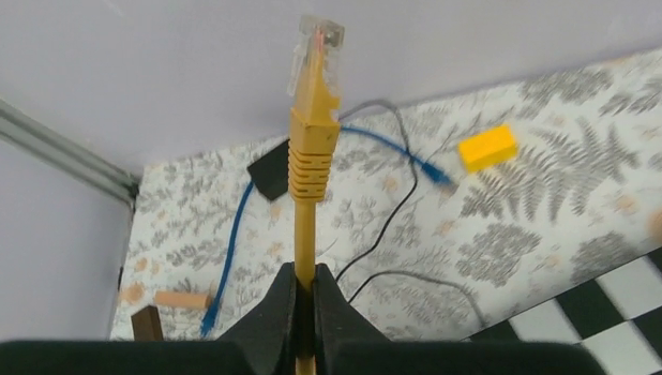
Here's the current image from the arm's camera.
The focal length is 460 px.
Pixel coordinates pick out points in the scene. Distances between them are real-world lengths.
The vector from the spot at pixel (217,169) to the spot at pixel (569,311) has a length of 434 millimeters.
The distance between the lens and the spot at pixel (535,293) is 395 millimeters.
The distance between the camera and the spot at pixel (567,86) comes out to 468 millimeters.
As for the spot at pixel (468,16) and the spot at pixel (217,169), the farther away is the spot at pixel (217,169).
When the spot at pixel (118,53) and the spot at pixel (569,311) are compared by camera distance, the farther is the spot at pixel (118,53).
